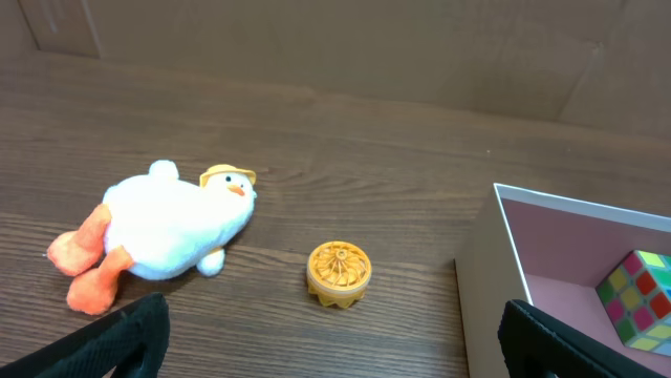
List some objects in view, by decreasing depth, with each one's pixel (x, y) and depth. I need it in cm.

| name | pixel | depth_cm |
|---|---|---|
| white box | [549, 252] | 29.8 |
| colorful puzzle cube | [635, 296] | 26.8 |
| yellow round carved object | [339, 273] | 26.7 |
| white duck plush toy | [156, 225] | 23.4 |

